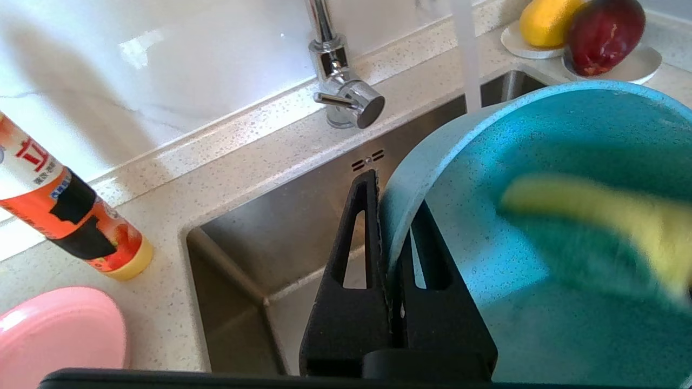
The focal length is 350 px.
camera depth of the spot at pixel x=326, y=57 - 40 cm
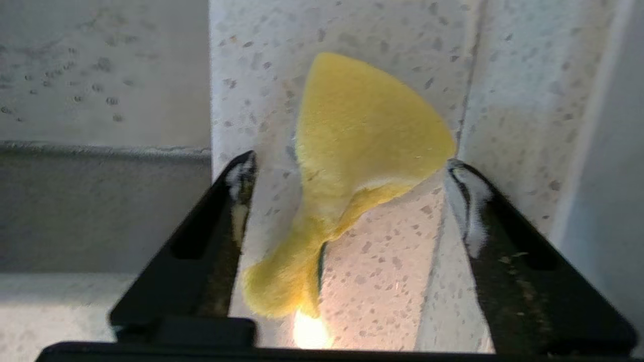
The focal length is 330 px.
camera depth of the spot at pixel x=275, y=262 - 12 cm
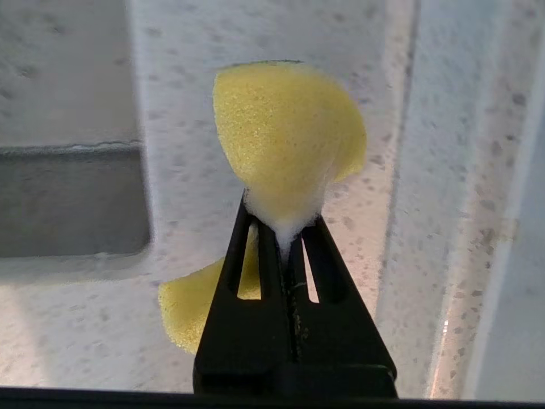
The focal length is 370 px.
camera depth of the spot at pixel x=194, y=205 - 14 cm
